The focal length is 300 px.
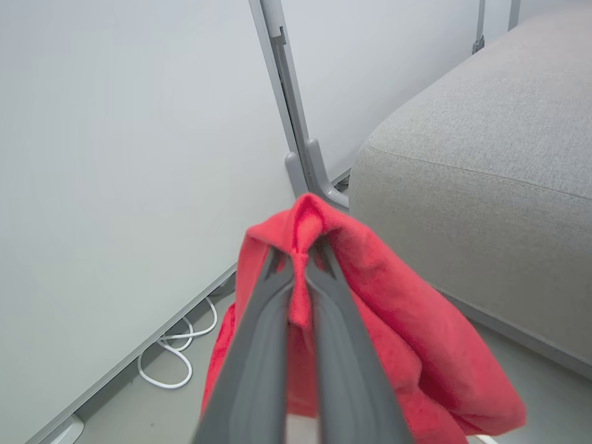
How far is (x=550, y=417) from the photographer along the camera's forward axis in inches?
16.58

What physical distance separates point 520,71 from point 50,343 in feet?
3.003

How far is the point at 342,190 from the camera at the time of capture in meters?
0.945

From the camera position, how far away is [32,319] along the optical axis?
1.577 ft

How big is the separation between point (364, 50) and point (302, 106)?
0.870 feet

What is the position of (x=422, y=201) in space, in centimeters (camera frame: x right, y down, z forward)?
(18.3, -3.0, 42.5)

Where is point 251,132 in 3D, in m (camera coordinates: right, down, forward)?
(-0.093, -0.194, 0.649)

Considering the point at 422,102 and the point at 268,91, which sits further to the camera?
the point at 268,91

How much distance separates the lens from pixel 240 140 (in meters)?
0.638

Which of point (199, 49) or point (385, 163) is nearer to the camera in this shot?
point (385, 163)

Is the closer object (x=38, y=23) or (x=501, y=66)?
(x=38, y=23)

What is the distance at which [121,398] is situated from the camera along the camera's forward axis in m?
0.635

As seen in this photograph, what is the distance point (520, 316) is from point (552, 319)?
0.132 feet

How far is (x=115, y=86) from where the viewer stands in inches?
17.95

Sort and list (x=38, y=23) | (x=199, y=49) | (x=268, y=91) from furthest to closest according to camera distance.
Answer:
(x=268, y=91)
(x=199, y=49)
(x=38, y=23)

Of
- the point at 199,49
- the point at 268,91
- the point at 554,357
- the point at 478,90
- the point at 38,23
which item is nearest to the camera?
the point at 38,23

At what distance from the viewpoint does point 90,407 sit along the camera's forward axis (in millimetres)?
634

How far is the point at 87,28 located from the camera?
0.409m

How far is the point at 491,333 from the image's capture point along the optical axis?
0.531m

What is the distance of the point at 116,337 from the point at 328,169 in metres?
0.643

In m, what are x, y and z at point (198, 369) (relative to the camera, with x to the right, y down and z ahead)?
(-0.201, 0.308, 0.642)

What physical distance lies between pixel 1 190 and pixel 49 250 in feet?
0.356

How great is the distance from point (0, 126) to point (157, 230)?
0.268 metres
